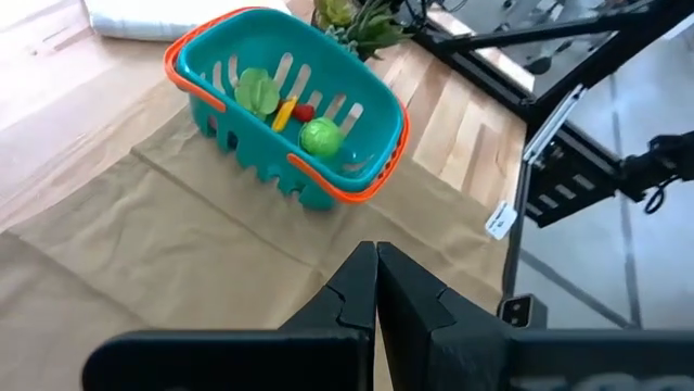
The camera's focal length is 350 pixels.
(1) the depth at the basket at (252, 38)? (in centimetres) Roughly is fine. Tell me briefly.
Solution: The estimated depth of the basket at (252, 38) from the camera is 40 centimetres.
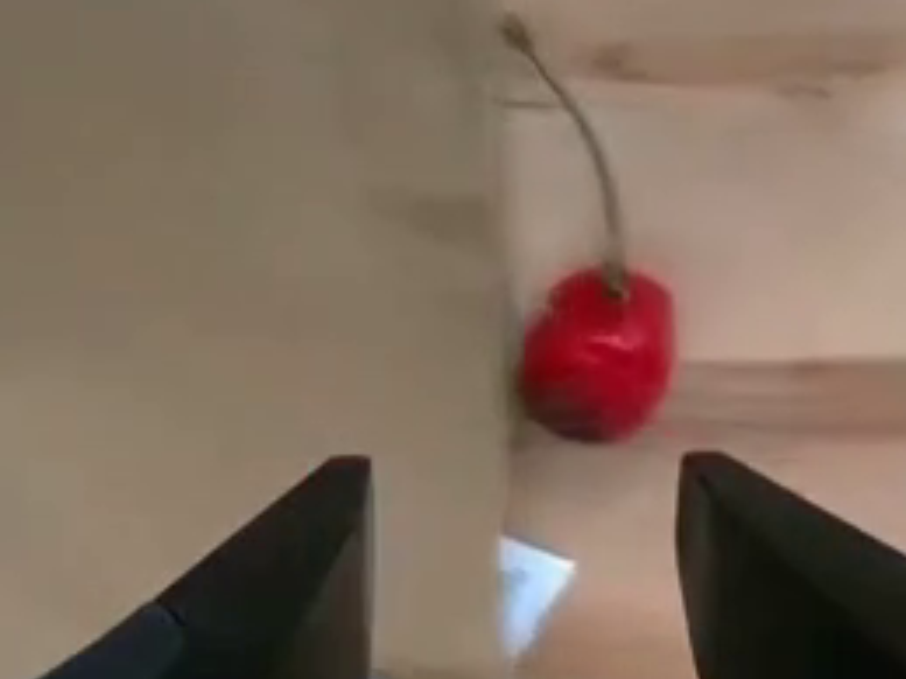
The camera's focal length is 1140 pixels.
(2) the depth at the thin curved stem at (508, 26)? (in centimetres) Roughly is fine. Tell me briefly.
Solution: The estimated depth of the thin curved stem at (508, 26) from the camera is 13 centimetres.
